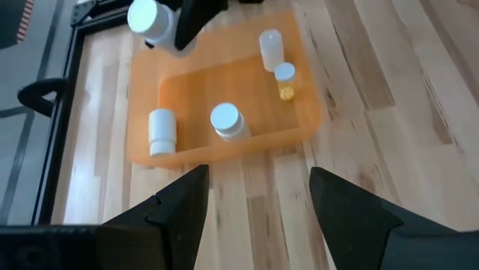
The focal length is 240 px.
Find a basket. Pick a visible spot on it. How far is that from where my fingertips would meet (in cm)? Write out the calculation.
Where the fingertips would meet: at (263, 179), depth ≈ 11.0 cm
Basket: at (224, 150), depth ≈ 32.4 cm
Ahead = object depth - fingertip depth = 32.4 - 11.0 = 21.4 cm
Right of the fingertips ≈ -3.2 cm
Down from the fingertips ≈ -0.1 cm
Distance = √(ahead² + right² + down²) = √(21.4² + (-3.2)² + (-0.1)²) = 21.6 cm
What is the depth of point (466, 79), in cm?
31.9
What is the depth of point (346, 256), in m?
0.077
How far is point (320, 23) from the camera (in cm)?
40.4
